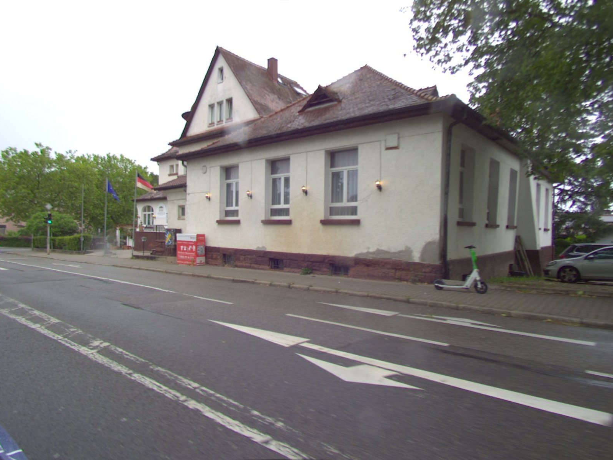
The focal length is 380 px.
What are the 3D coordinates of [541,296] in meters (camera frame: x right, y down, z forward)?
(5.29, 1.45, 8.91)

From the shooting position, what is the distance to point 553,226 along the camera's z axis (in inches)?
1014

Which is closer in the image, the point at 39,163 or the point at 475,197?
the point at 475,197

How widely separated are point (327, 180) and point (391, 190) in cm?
262

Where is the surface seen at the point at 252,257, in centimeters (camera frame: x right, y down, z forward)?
(-228, 113, 1596)

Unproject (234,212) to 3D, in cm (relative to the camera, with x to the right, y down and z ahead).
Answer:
(-333, -76, 1752)

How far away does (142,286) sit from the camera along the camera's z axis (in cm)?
1068

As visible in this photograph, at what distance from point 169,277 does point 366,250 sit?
7272 mm

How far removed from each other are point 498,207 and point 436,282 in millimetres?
7225

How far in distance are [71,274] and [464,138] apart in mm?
14632

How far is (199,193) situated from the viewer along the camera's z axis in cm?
1843

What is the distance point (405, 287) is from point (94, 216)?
45.7m

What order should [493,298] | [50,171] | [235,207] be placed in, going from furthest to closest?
[50,171] → [235,207] → [493,298]

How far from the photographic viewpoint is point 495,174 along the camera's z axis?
15615 mm

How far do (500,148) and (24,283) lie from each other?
17376mm

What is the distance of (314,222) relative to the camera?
1389cm

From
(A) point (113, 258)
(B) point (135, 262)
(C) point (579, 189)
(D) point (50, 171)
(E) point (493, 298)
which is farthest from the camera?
(D) point (50, 171)

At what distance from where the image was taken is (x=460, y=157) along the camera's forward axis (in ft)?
39.7

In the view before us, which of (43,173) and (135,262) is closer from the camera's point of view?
(135,262)

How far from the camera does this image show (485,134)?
546 inches

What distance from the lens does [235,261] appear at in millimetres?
16616

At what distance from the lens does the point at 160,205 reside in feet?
103

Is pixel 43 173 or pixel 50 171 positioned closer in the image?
pixel 43 173
